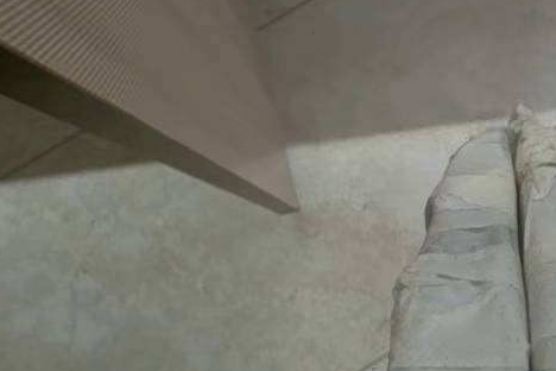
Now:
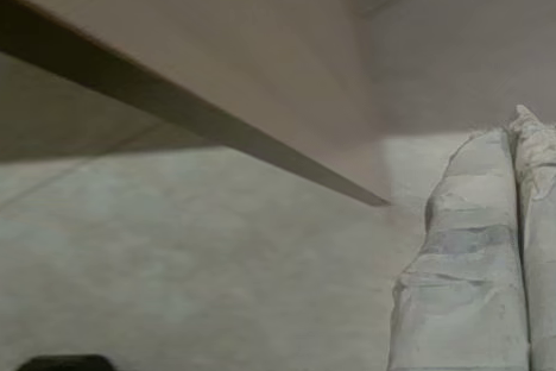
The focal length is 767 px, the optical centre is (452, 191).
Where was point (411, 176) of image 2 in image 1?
[319, 183]
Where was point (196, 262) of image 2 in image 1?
[102, 285]
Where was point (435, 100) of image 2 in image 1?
[336, 107]
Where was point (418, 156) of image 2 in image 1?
[325, 163]
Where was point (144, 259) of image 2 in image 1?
[47, 287]
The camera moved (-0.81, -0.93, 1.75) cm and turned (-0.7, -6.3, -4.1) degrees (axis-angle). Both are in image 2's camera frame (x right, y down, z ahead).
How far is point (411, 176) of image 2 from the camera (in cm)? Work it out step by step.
In image 1: (319, 183)
Lens distortion: small
Corrected for the turn = (319, 183) rotated by (0.7, 6.3, 4.1) degrees = (406, 167)
Disparity in y = 167 - 176 = -9 px, too small to triangulate
Depth by eye ≈ 75.5 cm
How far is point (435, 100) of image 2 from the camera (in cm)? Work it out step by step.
In image 1: (336, 107)
Lens distortion: small
Corrected for the turn = (336, 107) rotated by (0.7, 6.3, 4.1) degrees = (428, 93)
Disparity in x = 428 - 435 = -7 px, too small to triangulate
Depth by eye ≈ 76.2 cm
